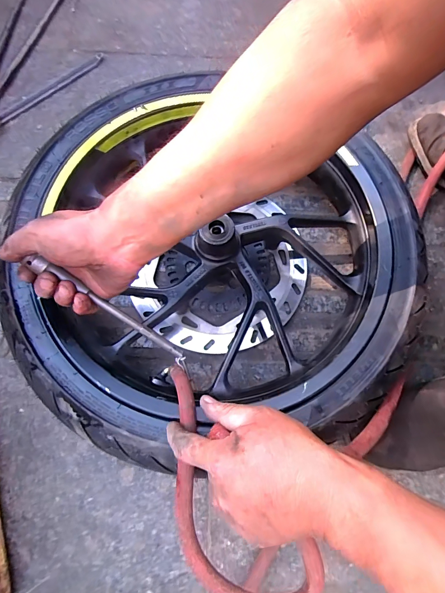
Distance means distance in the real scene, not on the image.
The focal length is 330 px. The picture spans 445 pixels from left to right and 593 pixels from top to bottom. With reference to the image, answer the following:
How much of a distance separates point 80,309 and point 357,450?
0.332m

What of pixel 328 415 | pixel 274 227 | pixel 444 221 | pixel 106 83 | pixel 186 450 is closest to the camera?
pixel 186 450

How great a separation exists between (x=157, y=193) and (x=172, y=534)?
0.436m

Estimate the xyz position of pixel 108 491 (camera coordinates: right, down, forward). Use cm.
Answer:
(-15.4, 26.4, 45.4)

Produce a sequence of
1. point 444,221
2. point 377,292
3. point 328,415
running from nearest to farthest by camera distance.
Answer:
point 328,415
point 377,292
point 444,221

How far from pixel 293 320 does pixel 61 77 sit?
64.2cm

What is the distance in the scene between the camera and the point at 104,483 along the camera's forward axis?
1.499 ft

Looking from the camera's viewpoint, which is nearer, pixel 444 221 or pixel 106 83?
pixel 444 221

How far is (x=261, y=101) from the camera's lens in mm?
234

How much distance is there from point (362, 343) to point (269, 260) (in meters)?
0.209

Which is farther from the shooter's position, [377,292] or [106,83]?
[106,83]

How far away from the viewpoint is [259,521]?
0.256 meters

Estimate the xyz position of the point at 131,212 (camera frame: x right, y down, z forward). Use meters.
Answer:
(-0.078, -0.074, 0.284)

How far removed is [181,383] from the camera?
1.226ft

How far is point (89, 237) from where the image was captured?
0.955 feet

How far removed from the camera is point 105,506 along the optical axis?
45.1 cm

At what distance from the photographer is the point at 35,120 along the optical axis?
60.6cm

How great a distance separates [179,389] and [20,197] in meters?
0.320

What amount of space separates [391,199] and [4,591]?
697mm

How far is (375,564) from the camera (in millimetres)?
219

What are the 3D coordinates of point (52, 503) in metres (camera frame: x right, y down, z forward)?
(-0.227, 0.278, 0.453)

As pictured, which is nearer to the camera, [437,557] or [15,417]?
[437,557]

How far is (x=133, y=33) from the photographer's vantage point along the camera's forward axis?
0.686 meters
